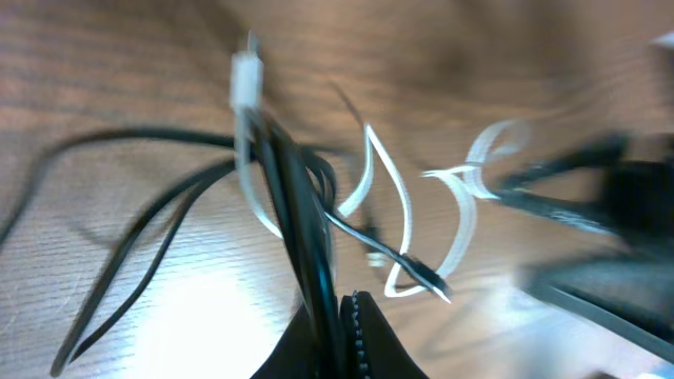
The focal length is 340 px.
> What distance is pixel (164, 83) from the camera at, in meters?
Approximately 0.215 m.
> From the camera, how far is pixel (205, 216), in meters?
Somewhere near 0.235 m.
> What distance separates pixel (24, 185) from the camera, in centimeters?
18.8 cm, roughly.
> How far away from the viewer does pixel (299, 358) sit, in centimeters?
It's roughly 6.1 cm from the lens.
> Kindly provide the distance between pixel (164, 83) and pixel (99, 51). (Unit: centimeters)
It comes to 3.7 cm.
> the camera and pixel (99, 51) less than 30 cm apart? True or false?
true
